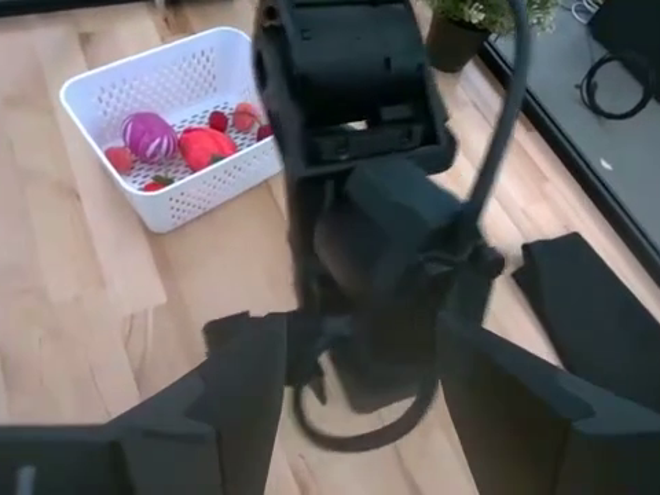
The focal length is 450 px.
**Question:** Forward gap along the gripper's pointing direction between gripper tips and the magenta ball seen at (x=150, y=135)?
(A) 62.8 centimeters
(B) 34.9 centimeters
(C) 113.1 centimeters
(D) 203.5 centimeters
**Answer:** B

**Question:** Estimate how much forward motion is left before the fingertips come level with the strawberry seen at (x=216, y=121).
(A) 85.9 centimeters
(B) 41.5 centimeters
(C) 20.0 centimeters
**Answer:** B

**Question:** In order to align with the strawberry seen at (x=216, y=121), should the arm translate left or right?
(A) left
(B) right
**Answer:** A

**Question:** What lateral and vertical jog brings the TCP onto the line toward the magenta ball seen at (x=150, y=135)?
(A) 18.3 centimeters to the right; 0.8 centimeters up
(B) 18.3 centimeters to the left; 0.8 centimeters up
**Answer:** B

